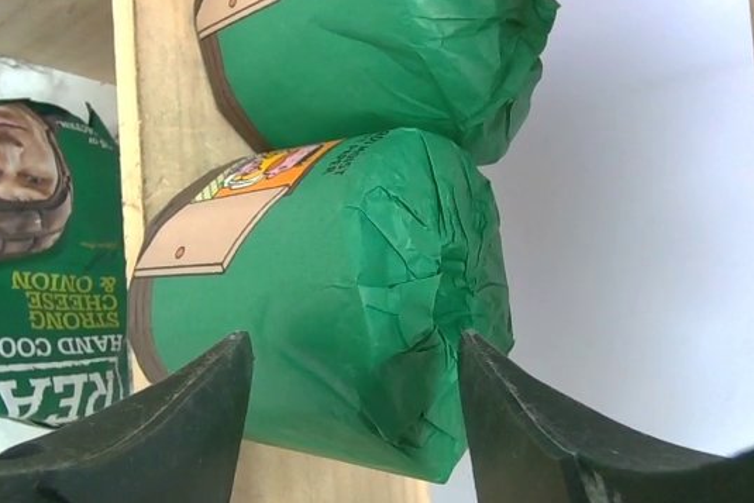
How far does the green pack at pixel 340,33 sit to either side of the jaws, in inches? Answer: Around 0.2 in left.
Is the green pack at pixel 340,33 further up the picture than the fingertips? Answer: Yes.
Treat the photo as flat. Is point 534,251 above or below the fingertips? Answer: Point 534,251 appears above the fingertips in the photo.
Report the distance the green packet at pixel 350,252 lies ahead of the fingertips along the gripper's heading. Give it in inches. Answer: Still 0.7 in.
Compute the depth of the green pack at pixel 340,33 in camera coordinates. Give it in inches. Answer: I'd estimate 7.9 in.
